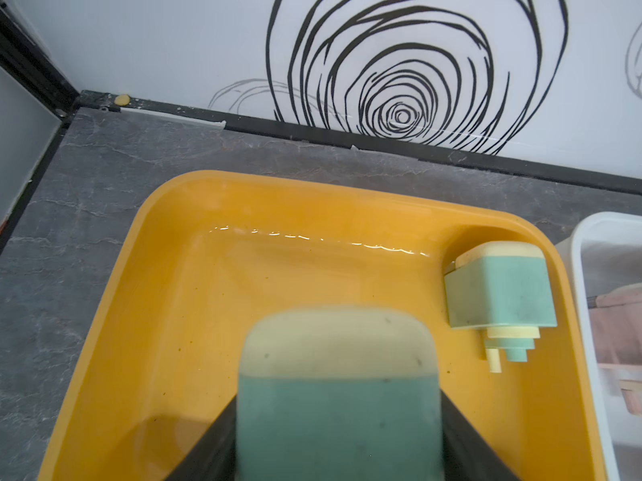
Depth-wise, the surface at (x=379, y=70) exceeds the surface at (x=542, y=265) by 9.3 centimetres.
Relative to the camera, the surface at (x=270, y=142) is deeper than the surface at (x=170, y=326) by 8.0 centimetres.
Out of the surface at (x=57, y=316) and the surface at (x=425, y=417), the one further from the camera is the surface at (x=57, y=316).
